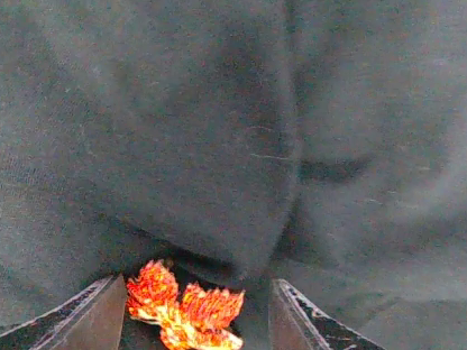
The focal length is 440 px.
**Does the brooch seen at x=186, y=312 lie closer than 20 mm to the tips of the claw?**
Yep.

